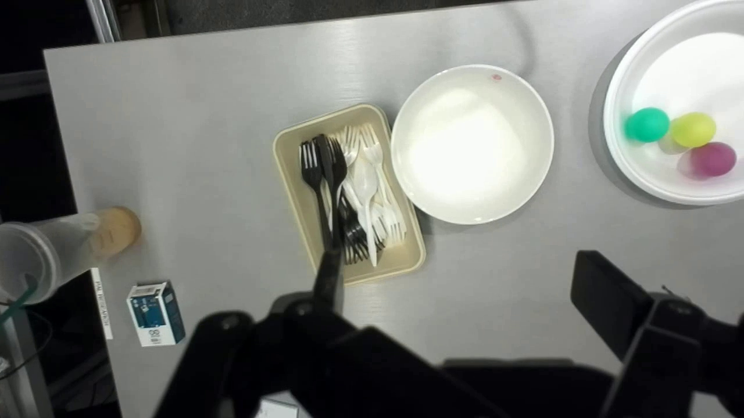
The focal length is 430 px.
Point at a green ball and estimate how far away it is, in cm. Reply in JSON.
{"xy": [648, 125], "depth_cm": 47.9}
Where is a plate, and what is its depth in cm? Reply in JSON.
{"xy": [668, 69], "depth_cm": 48.8}
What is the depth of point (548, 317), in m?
0.584
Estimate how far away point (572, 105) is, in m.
0.517
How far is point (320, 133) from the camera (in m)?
0.557
